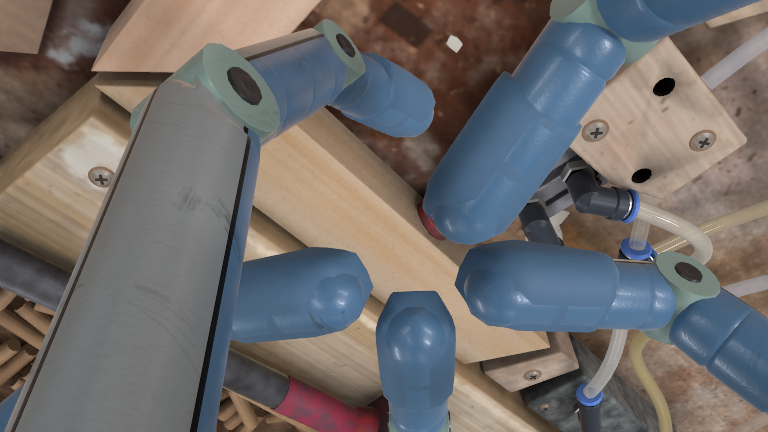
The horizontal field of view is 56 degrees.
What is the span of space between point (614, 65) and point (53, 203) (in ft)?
0.903

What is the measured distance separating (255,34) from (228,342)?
0.233 m

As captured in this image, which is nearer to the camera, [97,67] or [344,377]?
[97,67]

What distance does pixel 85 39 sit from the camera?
1.033 ft

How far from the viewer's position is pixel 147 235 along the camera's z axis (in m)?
0.064

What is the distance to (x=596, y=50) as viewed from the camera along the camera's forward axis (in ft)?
0.328

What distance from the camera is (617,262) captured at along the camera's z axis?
0.131 m

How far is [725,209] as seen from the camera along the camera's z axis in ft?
1.352

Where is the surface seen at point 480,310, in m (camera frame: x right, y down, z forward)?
(0.016, 0.016, 0.121)

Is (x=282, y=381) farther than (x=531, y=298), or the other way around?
(x=282, y=381)

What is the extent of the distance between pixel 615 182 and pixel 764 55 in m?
0.105

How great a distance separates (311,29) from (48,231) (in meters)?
0.241

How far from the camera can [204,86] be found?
0.085m

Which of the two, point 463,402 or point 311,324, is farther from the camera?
point 463,402

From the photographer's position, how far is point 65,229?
32.3cm

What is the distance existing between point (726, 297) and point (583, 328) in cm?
2.7

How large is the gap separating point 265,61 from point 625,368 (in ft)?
1.529

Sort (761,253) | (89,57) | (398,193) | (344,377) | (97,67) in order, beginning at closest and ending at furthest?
(97,67), (89,57), (398,193), (344,377), (761,253)

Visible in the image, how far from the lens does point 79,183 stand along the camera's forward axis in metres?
0.307

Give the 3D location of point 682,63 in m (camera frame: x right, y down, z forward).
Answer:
(0.116, -0.059, 0.281)

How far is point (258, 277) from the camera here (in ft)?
0.410

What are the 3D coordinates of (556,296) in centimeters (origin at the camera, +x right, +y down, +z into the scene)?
(2.9, 1.3, 12.0)

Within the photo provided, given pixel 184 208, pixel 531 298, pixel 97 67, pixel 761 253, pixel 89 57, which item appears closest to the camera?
pixel 184 208
